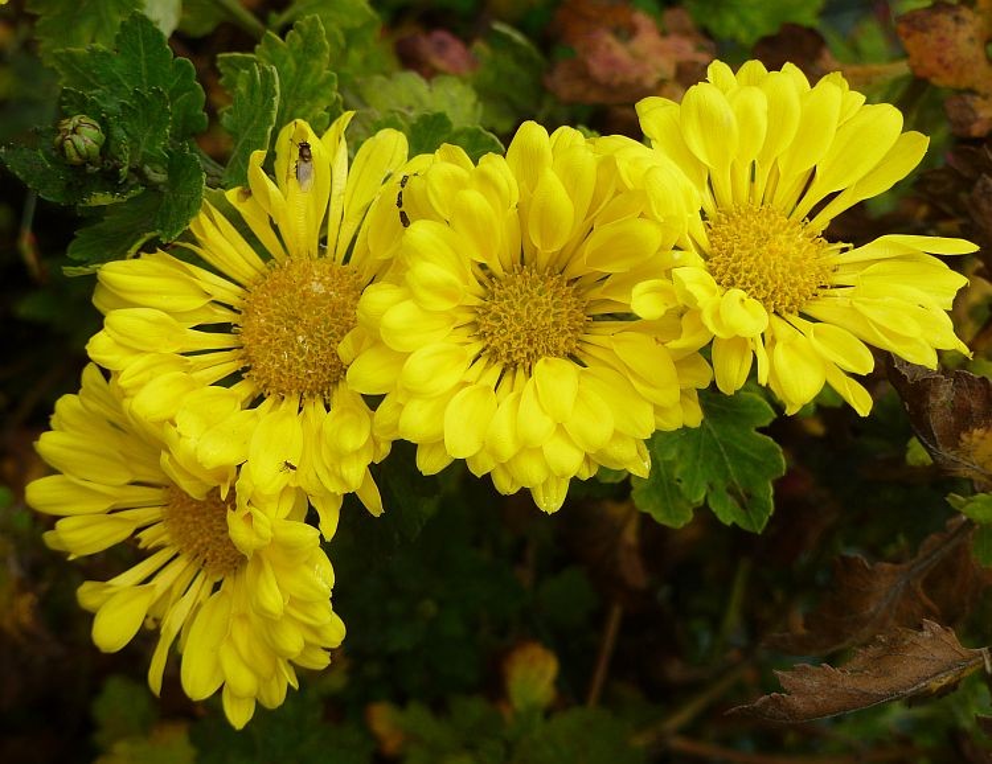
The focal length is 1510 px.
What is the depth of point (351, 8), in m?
0.27
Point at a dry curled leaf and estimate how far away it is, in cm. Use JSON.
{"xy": [890, 595], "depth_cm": 24.1}
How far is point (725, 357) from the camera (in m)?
0.19
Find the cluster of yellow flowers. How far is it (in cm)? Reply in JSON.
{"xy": [464, 345], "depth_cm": 21.0}
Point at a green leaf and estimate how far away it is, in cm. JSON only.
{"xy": [136, 74], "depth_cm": 21.9}
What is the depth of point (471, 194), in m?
0.19
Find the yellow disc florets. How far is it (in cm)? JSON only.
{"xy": [299, 327], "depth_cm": 21.7}
